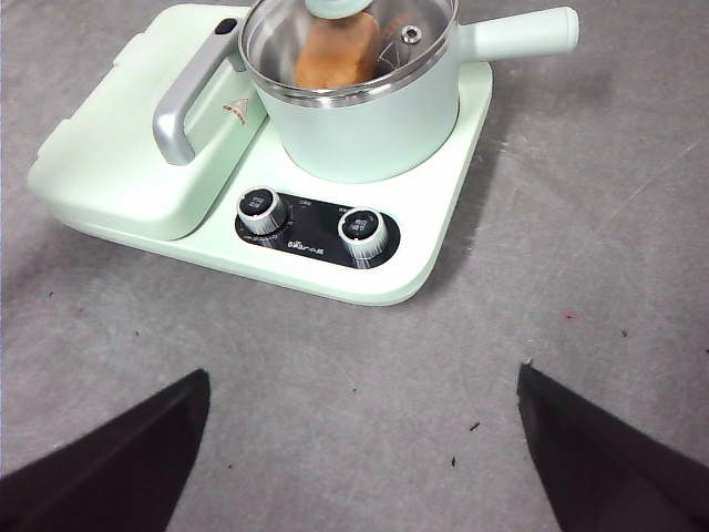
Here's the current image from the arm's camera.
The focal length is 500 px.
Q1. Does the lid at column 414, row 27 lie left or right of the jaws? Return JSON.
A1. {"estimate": "right"}

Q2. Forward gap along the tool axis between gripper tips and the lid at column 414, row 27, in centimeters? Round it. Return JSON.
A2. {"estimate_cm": 26}

